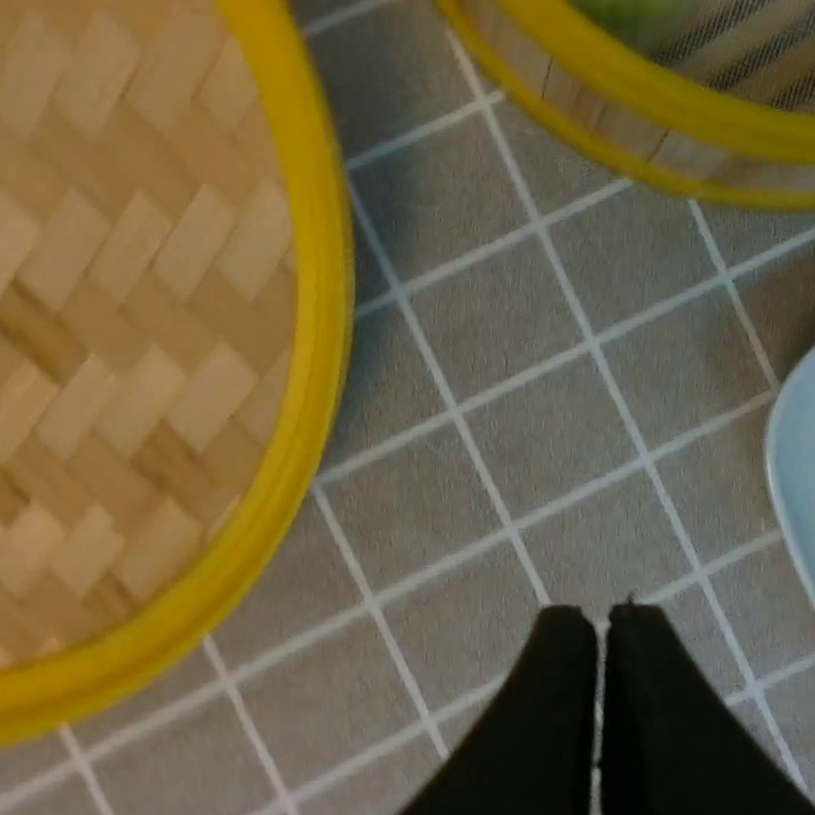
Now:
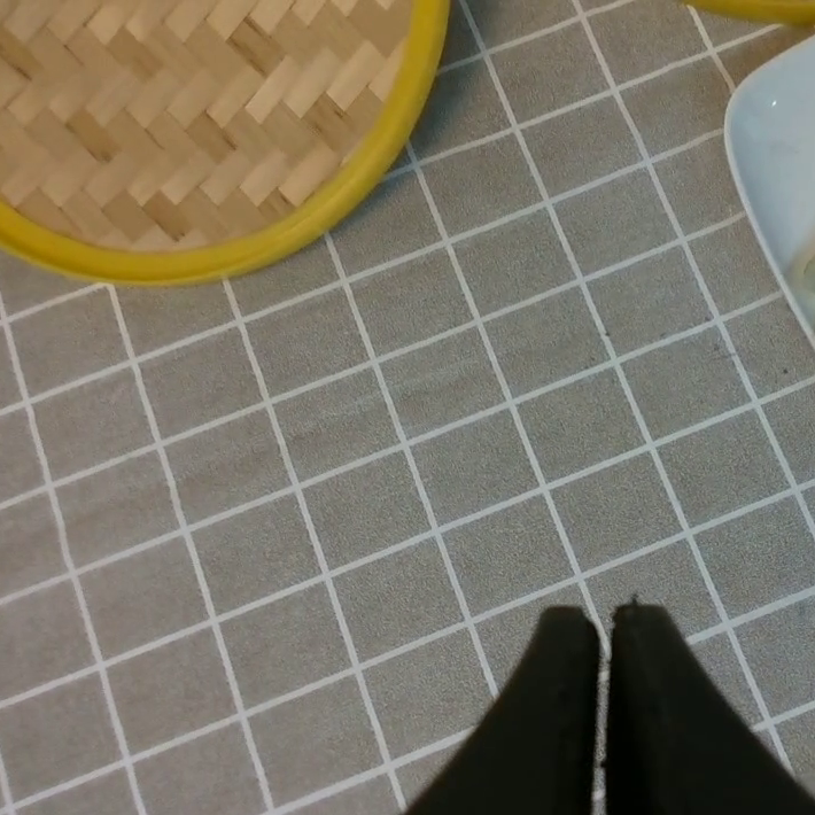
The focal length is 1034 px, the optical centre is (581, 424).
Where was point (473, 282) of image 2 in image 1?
[415, 662]
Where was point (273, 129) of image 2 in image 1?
[86, 473]
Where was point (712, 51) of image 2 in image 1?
[725, 276]
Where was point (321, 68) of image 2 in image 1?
[155, 382]
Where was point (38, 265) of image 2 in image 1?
out of view
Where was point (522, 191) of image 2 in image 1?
[473, 513]
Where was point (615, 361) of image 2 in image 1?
hidden
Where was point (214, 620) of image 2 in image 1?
out of view
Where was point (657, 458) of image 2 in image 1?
out of view
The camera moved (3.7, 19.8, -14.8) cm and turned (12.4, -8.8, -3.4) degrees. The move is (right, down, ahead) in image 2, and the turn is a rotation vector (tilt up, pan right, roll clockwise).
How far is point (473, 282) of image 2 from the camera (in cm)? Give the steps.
In image 1: (415, 662)
Lens distortion: small
Corrected for the turn = (415, 662) rotated by (-12.4, 8.8, 3.4) degrees = (548, 902)
Disparity in y = 902 − 282 = 620 px
Pixels from centre = 902 − 424 = 478 px
Depth = (focal length × move down − pixels from centre × move ahead) ÷ disparity = (1034 × 19.8 − 478 × (-14.8)) ÷ 620 = (20473.2 − (-7074.4)) ÷ 620 = 27547.6 ÷ 620 = 44.4 cm
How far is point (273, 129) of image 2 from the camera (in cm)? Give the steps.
In image 1: (86, 473)
Lens distortion: small
Corrected for the turn = (86, 473) rotated by (-12.4, 8.8, 3.4) degrees = (249, 669)
Disparity in y = 669 − 129 = 540 px
Pixels from centre = 669 − 424 = 245 px
Depth = (focal length × move down − pixels from centre × move ahead) ÷ disparity = (1034 × 19.8 − 245 × (-14.8)) ÷ 540 = (20473.2 − (-3626)) ÷ 540 = 24099.2 ÷ 540 = 44.6 cm
